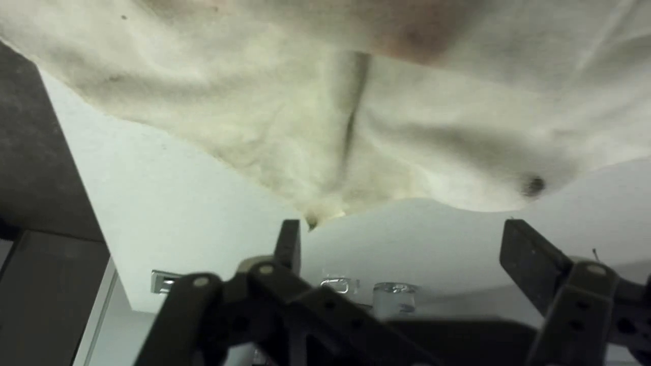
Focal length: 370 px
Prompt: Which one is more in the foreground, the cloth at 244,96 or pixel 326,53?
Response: Pixel 326,53

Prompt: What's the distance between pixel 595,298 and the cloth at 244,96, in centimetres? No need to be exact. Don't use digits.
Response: Nineteen centimetres

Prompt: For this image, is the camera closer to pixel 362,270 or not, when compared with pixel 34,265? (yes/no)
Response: Yes

